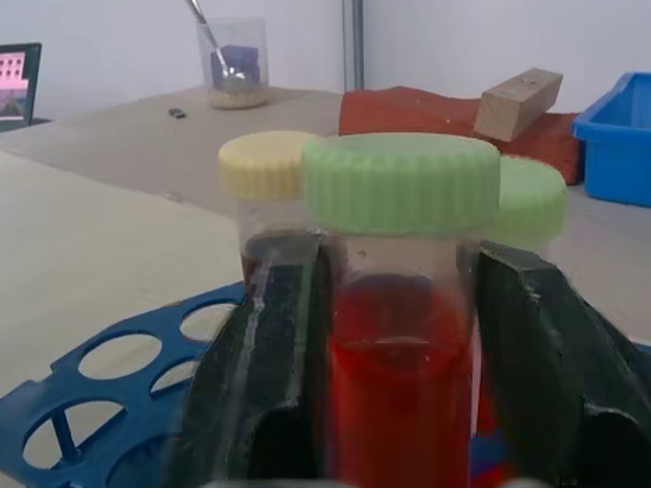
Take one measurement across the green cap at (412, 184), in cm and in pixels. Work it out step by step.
Actual size ≈ 3.0 cm
Edges: (304, 184), (498, 184)
Size in pixels = 498 − 304 = 194 px
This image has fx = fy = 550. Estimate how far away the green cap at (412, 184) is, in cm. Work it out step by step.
Depth = focal length × actual size ÷ size in pixels = 550 × 3.0 ÷ 194 = 8.5 cm
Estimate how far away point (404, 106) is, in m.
0.51
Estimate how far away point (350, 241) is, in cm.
8.5
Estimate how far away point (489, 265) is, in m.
0.09
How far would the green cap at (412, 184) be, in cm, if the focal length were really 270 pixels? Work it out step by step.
Depth = focal length × actual size ÷ size in pixels = 270 × 3.0 ÷ 194 = 4.2 cm
